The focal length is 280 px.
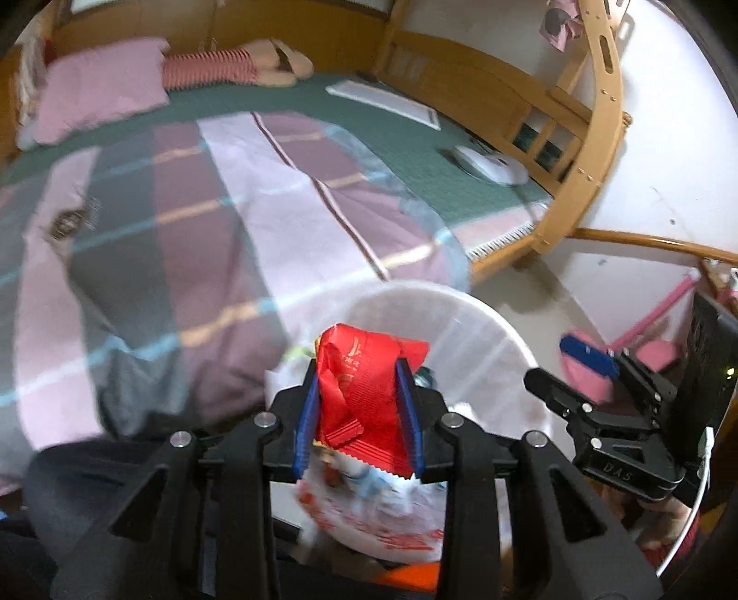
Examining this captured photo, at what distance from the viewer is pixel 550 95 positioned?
0.768m

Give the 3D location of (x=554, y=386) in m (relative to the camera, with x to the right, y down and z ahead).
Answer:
(0.120, 0.054, 0.136)

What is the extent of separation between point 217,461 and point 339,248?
0.350 m

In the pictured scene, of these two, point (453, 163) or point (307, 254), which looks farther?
point (453, 163)

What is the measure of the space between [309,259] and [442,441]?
317 mm

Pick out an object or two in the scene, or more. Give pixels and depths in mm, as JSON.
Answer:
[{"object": "red wrapper", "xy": [365, 393], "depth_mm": 114}]

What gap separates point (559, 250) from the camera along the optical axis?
1122mm

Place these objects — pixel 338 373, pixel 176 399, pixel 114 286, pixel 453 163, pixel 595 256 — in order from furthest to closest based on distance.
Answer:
pixel 595 256 → pixel 453 163 → pixel 114 286 → pixel 176 399 → pixel 338 373

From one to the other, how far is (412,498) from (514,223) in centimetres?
70.7

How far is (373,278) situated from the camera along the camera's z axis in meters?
0.383

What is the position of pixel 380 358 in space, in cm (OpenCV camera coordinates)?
(0.9, 2.5, 11.5)

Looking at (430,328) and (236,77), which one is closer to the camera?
(430,328)

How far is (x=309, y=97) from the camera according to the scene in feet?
2.802

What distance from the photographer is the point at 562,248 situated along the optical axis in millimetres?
1111

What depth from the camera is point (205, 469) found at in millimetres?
64

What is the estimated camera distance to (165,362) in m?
0.228

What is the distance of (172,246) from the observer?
31.1 cm

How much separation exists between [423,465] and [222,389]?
0.853 ft
